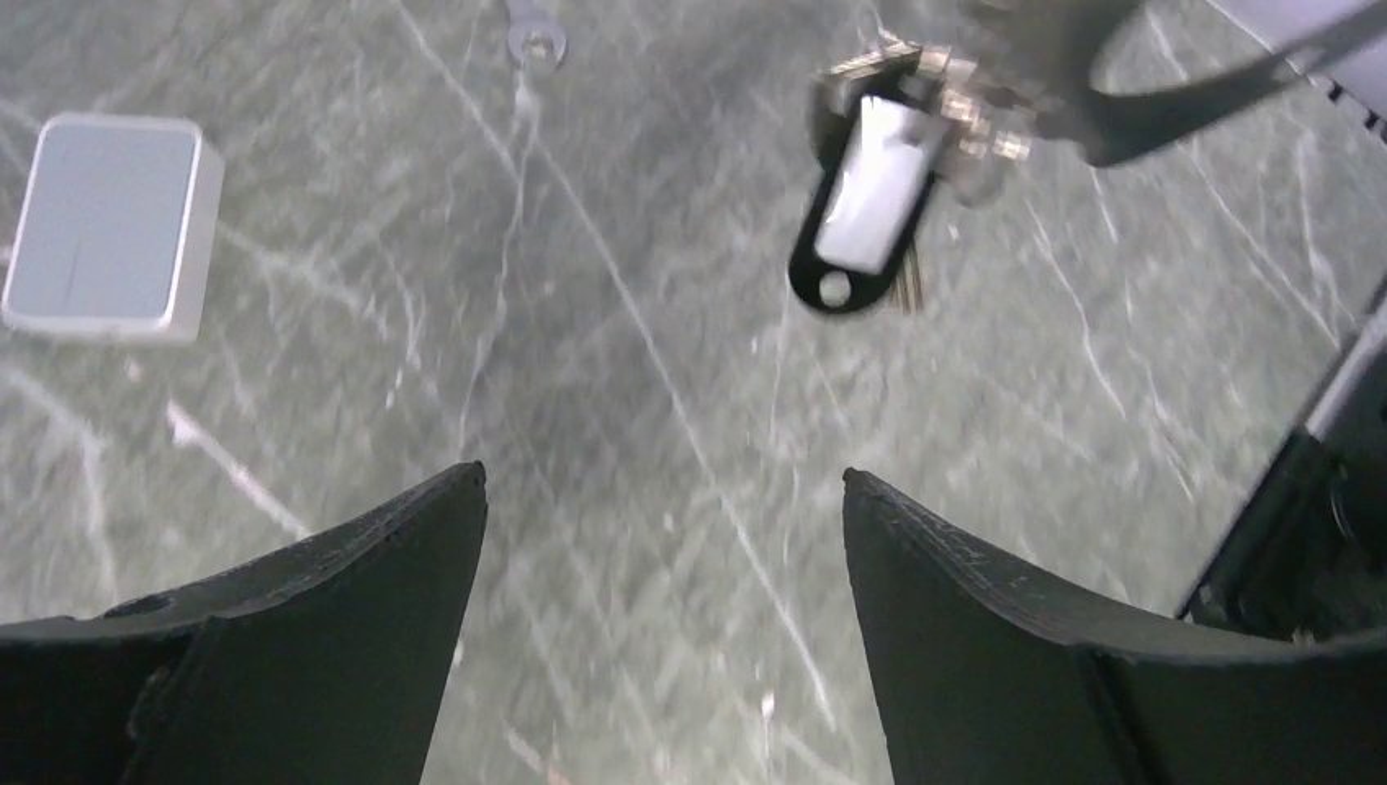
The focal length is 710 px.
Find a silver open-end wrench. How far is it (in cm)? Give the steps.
Location: (537, 40)
Endpoints: (509, 33), (565, 33)
Span in the image = 565 - 509 = 56 px
Actual span ≈ 3.1 cm
Depth = focal length · actual span / span in the image = 710 · 3.1 / 56 = 39.3 cm
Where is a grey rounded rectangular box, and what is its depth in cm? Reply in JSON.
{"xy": [118, 216], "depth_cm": 31.8}
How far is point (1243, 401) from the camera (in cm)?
38.9
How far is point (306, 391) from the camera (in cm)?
33.2
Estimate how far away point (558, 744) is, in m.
0.309
